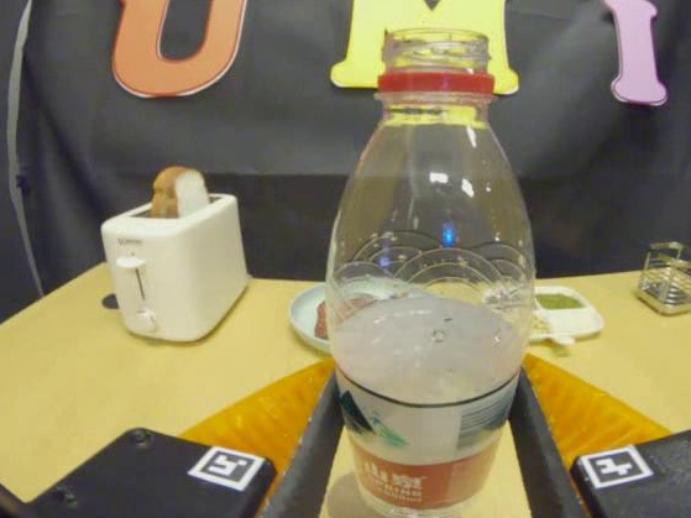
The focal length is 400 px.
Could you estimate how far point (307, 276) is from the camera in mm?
753

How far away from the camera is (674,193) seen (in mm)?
659

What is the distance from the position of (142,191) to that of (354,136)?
0.431 metres

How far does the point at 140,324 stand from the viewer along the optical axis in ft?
1.498

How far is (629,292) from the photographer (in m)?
0.563

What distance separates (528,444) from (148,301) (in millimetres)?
457

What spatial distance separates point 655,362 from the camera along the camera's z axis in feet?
1.170

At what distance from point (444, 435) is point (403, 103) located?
108 millimetres

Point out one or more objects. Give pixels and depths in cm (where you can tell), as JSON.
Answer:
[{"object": "orange coaster", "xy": [265, 418], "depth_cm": 11.2}, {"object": "wooden table", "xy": [53, 375]}, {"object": "small plate", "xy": [308, 315], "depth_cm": 54.5}, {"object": "wire holder", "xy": [671, 276]}, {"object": "white dish", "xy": [566, 314], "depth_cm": 48.5}, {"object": "white toaster", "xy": [174, 263], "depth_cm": 44.1}]

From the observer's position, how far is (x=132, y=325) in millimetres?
460

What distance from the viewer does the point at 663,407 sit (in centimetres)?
28.0

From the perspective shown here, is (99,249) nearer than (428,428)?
No

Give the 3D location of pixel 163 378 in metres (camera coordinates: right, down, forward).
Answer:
(-0.207, 0.160, 0.391)

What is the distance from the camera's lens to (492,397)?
102 mm

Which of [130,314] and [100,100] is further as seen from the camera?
[100,100]

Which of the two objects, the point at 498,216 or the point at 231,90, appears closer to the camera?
the point at 498,216

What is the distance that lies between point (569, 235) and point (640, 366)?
425 mm

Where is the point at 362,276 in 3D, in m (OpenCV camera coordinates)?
(0.004, 0.005, 0.101)
